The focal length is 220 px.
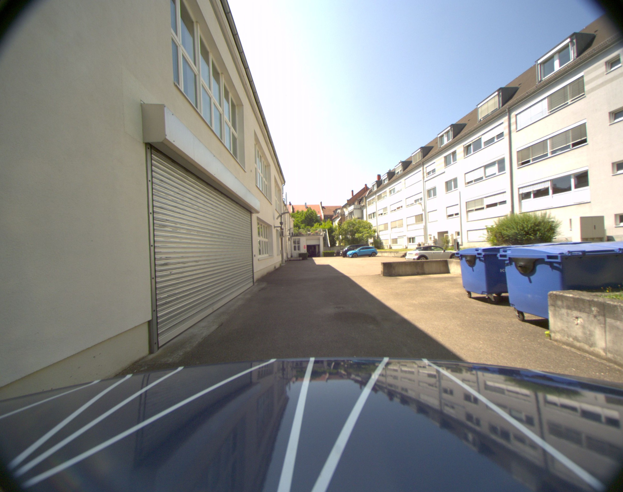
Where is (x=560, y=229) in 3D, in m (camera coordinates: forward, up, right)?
(15.57, 1.36, 17.64)

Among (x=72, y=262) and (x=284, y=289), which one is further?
(x=284, y=289)

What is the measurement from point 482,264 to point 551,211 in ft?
58.5

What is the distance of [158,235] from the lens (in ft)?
11.8

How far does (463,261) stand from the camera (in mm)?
5649

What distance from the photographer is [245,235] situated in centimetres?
867

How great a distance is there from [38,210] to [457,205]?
29.8 metres

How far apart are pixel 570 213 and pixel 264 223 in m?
20.6

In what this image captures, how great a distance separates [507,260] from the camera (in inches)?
153

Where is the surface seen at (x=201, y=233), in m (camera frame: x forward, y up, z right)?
(5.14, 0.36, -2.62)

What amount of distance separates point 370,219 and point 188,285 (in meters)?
48.4

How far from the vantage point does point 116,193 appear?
2.85m

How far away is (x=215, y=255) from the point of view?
5.78 meters

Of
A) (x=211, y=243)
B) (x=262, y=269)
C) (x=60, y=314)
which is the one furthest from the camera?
(x=262, y=269)

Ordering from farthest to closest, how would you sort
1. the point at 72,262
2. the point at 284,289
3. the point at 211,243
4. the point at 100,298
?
1. the point at 284,289
2. the point at 211,243
3. the point at 100,298
4. the point at 72,262

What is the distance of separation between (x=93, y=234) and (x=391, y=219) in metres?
41.3

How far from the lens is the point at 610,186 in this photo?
13.1m

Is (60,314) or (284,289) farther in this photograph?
(284,289)

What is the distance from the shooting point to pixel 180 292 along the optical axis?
13.7ft

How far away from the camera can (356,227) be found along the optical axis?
1757 inches

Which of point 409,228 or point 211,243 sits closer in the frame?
point 211,243

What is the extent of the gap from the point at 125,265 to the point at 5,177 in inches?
54.9

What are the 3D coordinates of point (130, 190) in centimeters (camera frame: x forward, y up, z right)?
(308, 81, -257)
